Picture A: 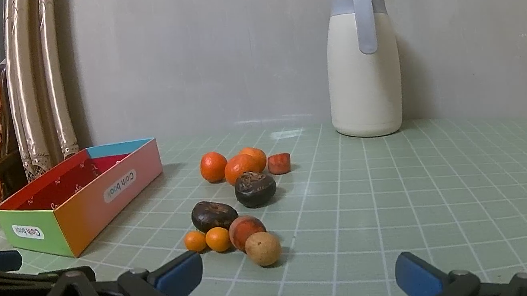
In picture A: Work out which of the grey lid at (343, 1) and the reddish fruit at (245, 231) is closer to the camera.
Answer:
That would be the reddish fruit.
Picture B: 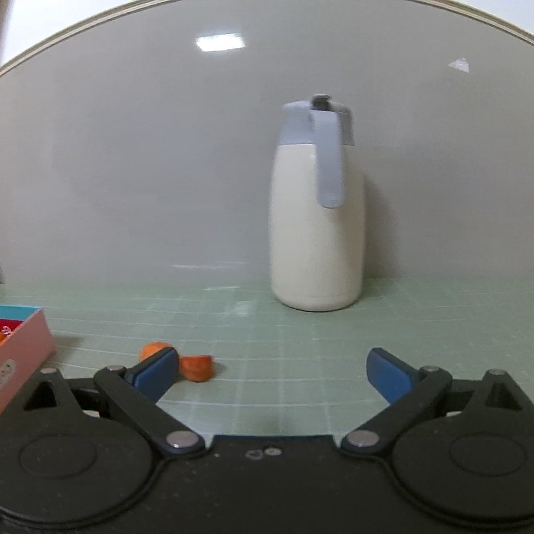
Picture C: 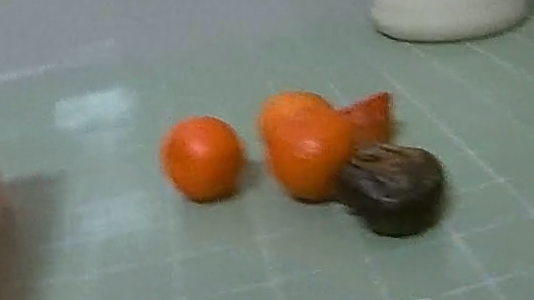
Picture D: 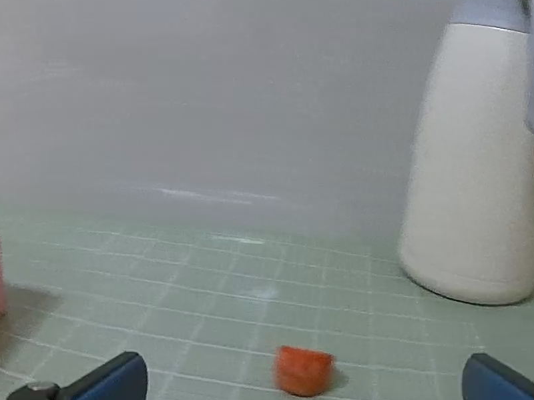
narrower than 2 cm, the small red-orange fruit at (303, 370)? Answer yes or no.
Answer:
no
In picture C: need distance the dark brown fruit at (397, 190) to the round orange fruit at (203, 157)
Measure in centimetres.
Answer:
Just about 9.5 cm.
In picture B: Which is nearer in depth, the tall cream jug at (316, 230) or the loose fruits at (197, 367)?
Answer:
The nearer one is the loose fruits.
